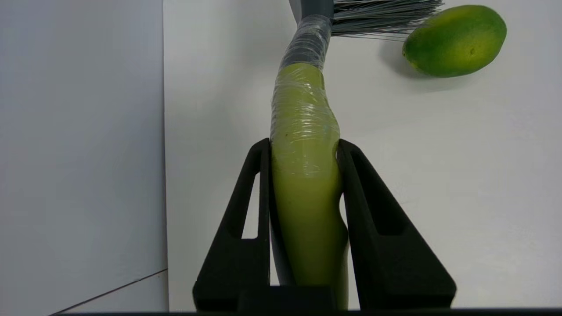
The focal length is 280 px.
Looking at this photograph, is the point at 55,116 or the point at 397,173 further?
the point at 397,173

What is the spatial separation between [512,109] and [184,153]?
37.8cm

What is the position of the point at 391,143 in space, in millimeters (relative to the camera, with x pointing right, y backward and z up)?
(118, -314, 21)

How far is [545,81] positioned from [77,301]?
489 millimetres

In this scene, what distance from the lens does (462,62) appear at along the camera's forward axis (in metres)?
0.261

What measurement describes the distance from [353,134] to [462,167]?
117 millimetres

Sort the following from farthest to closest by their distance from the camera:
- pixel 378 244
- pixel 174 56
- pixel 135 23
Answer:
pixel 174 56 → pixel 135 23 → pixel 378 244

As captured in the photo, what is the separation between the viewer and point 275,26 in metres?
0.366

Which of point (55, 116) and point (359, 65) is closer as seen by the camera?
point (55, 116)

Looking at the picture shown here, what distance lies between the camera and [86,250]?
0.243m

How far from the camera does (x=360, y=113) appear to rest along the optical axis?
0.326 meters

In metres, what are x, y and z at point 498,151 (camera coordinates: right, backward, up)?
(0.221, -0.291, 0.011)

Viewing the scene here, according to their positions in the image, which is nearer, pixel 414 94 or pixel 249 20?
pixel 414 94

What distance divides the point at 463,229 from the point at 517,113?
13.5cm

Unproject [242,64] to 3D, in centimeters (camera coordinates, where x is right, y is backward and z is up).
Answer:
(-5.5, -36.7, 12.6)

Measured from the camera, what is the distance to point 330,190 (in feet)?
0.325

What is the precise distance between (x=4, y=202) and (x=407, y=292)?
0.810ft

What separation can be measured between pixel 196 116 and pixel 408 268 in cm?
34.7

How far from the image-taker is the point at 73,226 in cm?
23.3

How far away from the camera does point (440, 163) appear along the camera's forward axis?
11.82 inches

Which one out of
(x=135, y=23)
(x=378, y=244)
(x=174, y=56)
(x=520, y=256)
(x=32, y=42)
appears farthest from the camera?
(x=174, y=56)

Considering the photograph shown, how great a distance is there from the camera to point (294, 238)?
96mm

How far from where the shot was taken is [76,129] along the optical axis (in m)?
0.244
